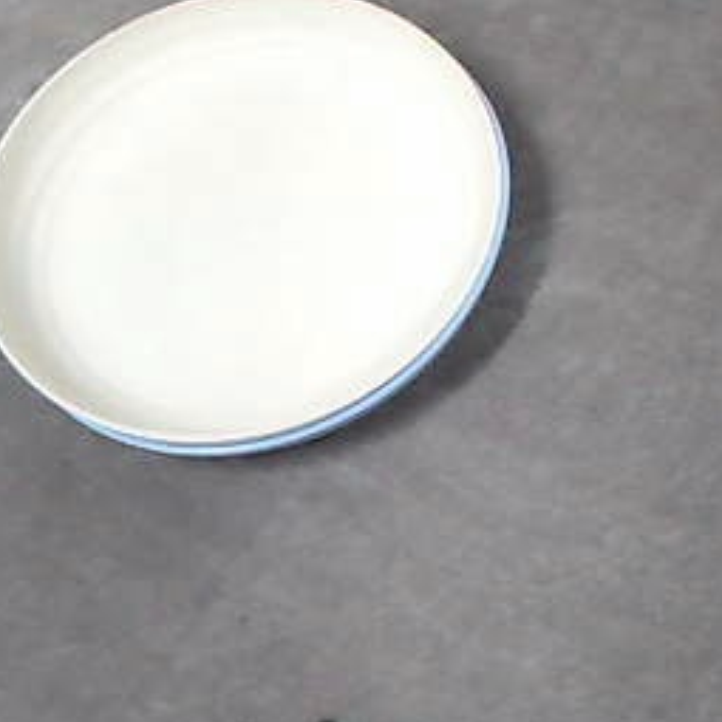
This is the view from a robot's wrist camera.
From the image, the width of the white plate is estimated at 196 mm.
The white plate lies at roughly 498 mm from the camera.
